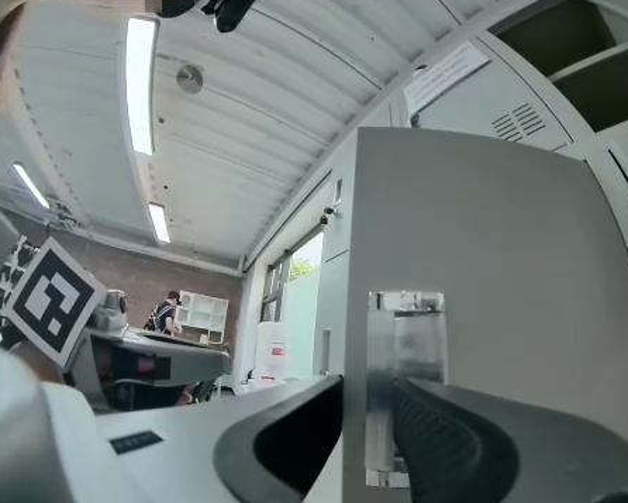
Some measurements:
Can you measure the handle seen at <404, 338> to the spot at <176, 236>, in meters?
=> 5.00 m
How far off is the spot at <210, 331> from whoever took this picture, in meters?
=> 4.25 m
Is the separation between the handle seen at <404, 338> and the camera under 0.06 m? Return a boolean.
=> false
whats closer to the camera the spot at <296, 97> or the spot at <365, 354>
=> the spot at <365, 354>
